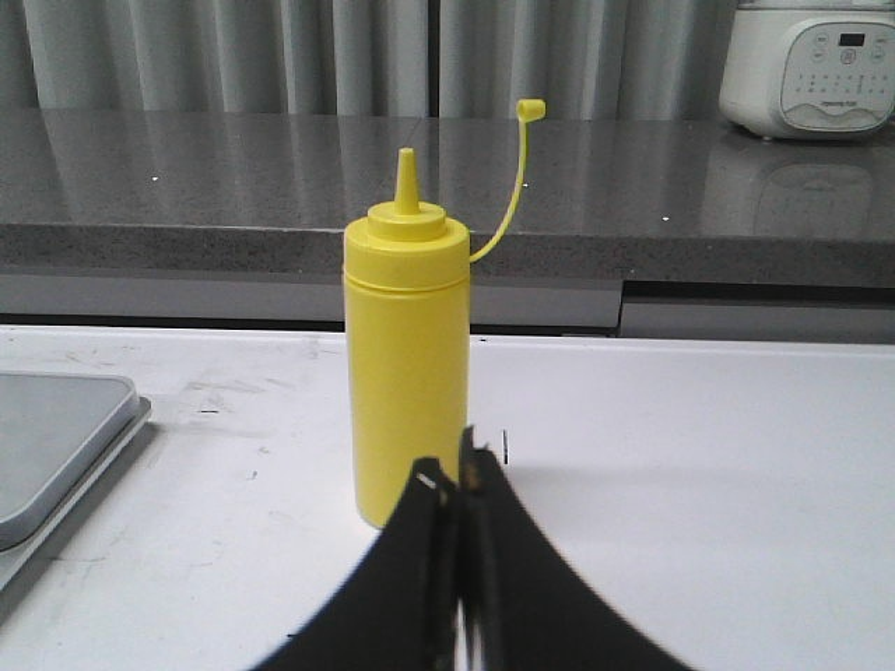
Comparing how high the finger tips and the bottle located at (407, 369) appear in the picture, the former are lower.
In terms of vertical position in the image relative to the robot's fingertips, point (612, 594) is further down.
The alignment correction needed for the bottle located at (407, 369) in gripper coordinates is 0.8 inches left and 2.6 inches down.
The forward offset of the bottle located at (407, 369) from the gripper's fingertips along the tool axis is 7.9 inches.
